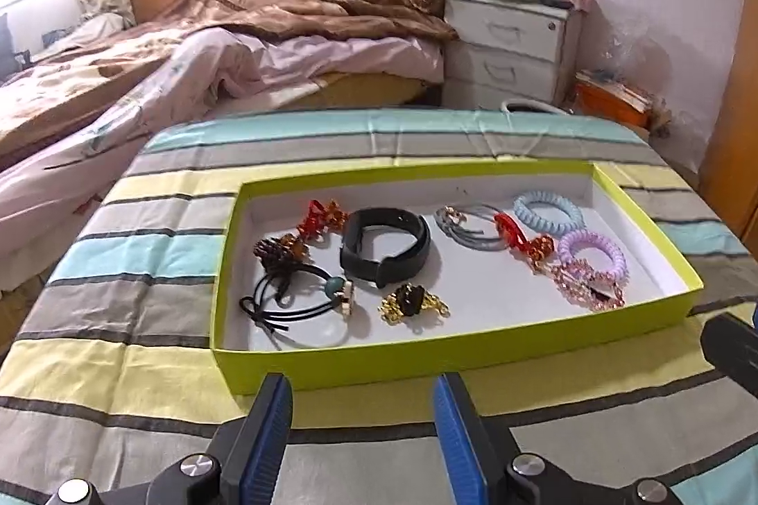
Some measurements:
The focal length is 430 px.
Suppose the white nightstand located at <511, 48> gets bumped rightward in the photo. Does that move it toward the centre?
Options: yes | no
no

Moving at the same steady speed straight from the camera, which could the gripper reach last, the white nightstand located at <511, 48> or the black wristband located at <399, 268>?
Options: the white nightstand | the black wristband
the white nightstand

